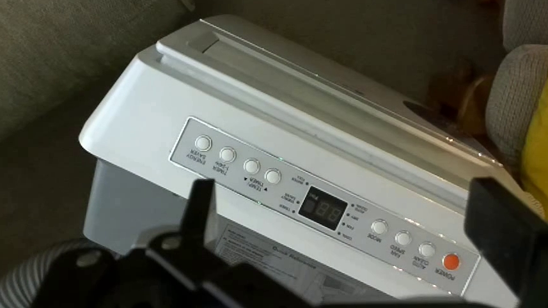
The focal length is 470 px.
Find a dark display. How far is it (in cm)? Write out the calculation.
Location: (322, 207)
Opposite edges: (304, 199), (341, 217)
Size in the image = √((341 − 304)² + (217 − 199)²) = 41 px
Real size ≈ 4.0 cm
Distance from the camera = focal length × real size ÷ size in the image = 470 × 4.0 ÷ 41 = 45.9 cm
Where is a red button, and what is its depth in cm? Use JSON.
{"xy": [450, 260], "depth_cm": 45.7}
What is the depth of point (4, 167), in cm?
136.3
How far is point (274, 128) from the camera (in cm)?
45.1
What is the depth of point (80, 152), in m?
1.337
